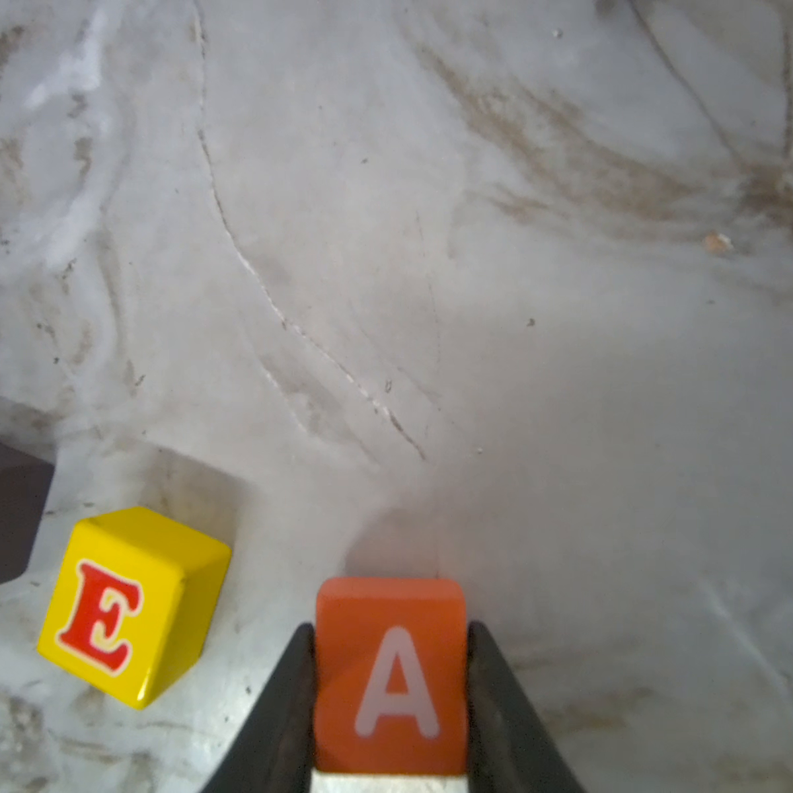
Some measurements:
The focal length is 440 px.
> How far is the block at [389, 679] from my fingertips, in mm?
11 millimetres
